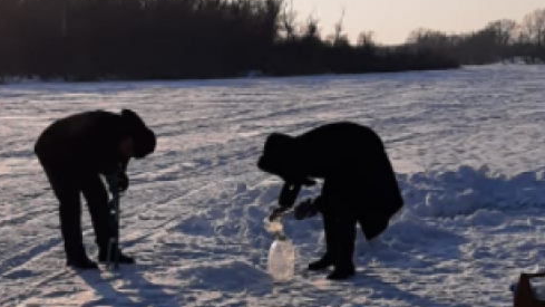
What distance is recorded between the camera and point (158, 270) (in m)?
6.97

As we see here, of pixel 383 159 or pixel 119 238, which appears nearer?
pixel 383 159

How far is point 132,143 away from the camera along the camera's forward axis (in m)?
6.53

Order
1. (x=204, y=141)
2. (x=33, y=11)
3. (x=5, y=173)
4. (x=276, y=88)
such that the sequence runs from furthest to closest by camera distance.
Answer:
(x=33, y=11) → (x=276, y=88) → (x=204, y=141) → (x=5, y=173)

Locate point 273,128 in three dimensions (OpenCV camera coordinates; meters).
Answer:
(0.02, -0.58, 19.87)

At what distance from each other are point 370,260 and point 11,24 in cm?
4709

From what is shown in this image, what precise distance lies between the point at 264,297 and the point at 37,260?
2232mm

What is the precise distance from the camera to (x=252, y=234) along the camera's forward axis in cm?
823

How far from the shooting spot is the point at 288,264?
6.66 metres

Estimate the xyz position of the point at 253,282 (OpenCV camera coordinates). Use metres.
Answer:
(-0.15, 1.03, 6.63)

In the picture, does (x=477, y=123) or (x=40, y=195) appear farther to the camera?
(x=477, y=123)

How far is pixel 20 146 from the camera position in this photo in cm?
1552

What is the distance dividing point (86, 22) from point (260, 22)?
17.2m

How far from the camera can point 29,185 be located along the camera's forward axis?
11.1m

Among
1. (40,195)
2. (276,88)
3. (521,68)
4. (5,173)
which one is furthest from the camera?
(521,68)

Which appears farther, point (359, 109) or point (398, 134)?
point (359, 109)

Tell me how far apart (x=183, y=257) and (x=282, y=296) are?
1.48m

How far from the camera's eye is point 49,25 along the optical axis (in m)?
51.9

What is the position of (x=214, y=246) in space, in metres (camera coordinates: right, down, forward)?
(-0.55, 0.88, 7.88)

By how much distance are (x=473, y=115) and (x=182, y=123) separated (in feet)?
26.4

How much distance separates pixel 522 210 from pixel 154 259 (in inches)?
173

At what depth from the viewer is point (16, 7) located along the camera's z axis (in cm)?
5347

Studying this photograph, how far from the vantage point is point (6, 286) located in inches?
253
